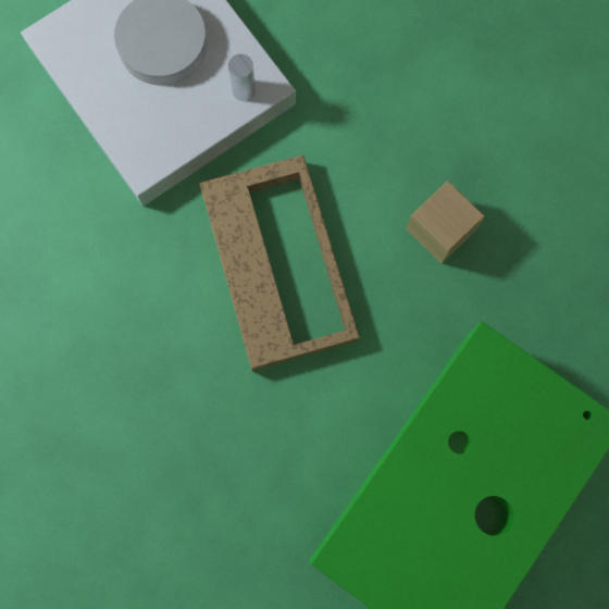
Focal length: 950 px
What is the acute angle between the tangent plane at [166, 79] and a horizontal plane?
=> 87°
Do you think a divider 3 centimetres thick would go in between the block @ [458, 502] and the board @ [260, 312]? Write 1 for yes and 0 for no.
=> 1
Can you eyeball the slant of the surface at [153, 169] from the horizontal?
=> 0°
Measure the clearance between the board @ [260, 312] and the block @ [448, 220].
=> 4 centimetres
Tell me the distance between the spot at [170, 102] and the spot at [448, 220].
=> 17 centimetres
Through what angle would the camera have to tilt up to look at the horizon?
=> 78°
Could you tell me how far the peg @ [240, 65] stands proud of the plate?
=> 3 centimetres
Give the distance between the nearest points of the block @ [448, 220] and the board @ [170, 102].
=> 10 centimetres
